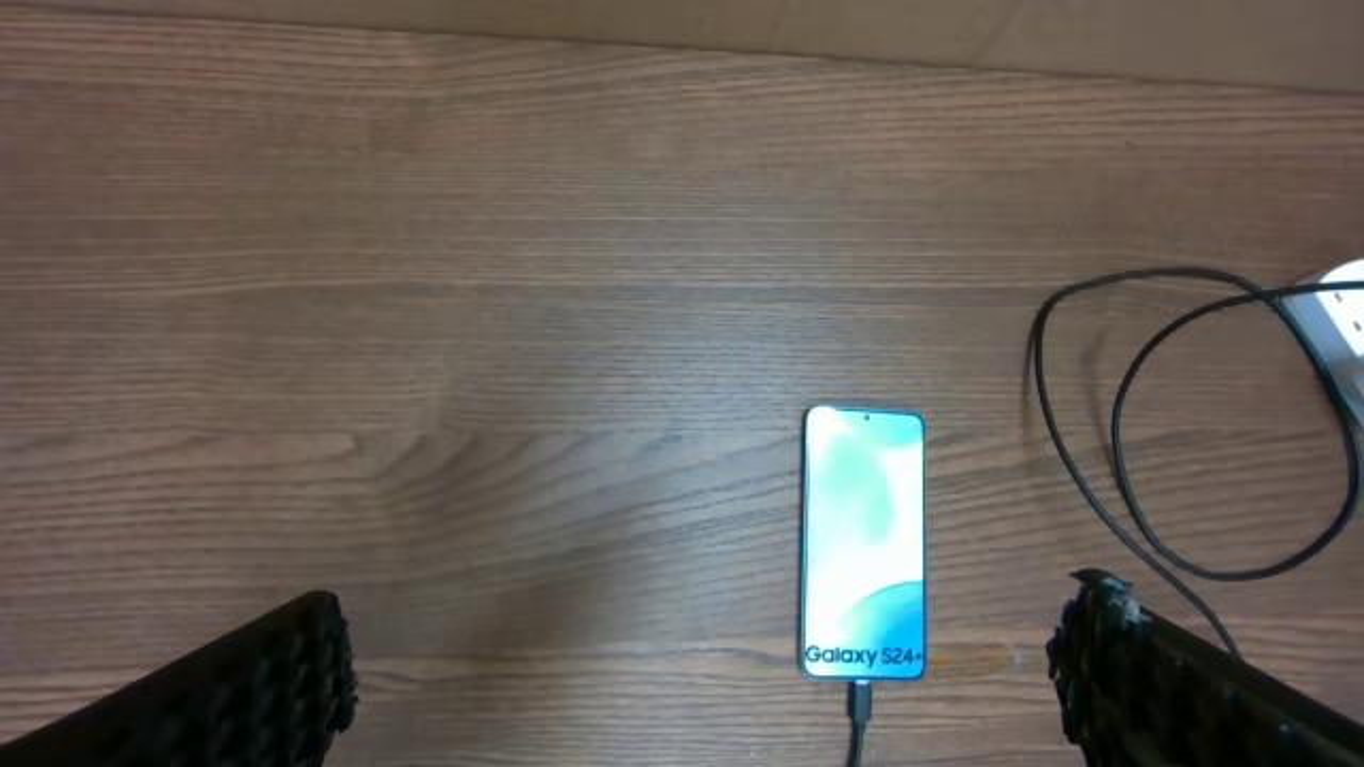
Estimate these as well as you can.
I'm about to grab the phone. How wide is it (inches)?
2.9 inches

